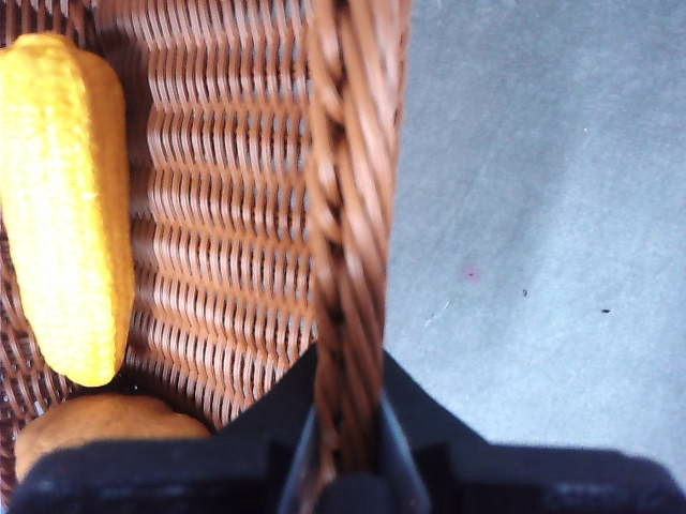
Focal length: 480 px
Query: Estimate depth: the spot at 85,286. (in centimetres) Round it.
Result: 18 cm.
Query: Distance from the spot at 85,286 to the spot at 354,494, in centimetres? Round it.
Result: 15 cm.
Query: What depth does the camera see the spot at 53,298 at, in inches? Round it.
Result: 7 in.
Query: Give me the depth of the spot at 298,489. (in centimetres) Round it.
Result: 7 cm.
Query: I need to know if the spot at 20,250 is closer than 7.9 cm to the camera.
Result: No.
